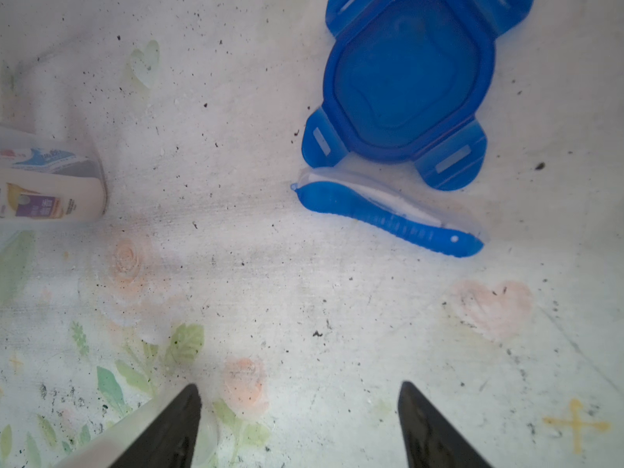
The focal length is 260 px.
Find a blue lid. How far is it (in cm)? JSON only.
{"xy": [410, 67], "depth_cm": 14.5}
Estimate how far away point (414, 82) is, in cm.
14.5
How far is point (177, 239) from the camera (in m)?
0.222
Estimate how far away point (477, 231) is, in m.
0.146
